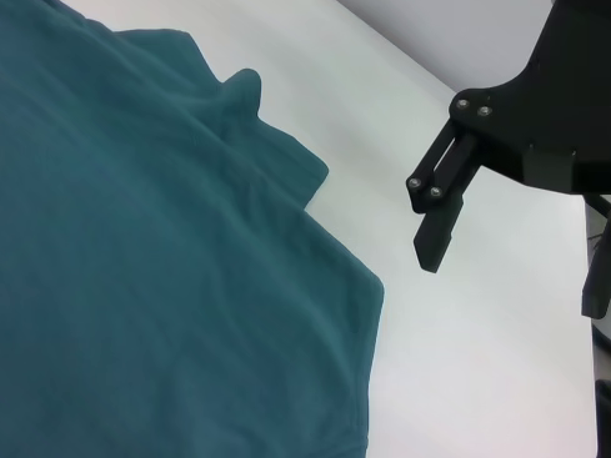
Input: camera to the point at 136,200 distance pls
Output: 39.9 centimeters
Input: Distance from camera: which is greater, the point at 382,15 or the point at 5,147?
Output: The point at 382,15
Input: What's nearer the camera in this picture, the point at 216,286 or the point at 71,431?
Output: The point at 71,431
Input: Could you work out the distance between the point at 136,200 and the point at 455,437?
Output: 21.1 centimeters
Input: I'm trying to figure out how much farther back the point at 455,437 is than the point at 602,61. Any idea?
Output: 9.6 centimeters
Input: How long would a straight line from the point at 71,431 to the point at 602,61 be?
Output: 25.8 centimeters
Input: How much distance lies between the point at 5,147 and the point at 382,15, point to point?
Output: 49.5 centimeters
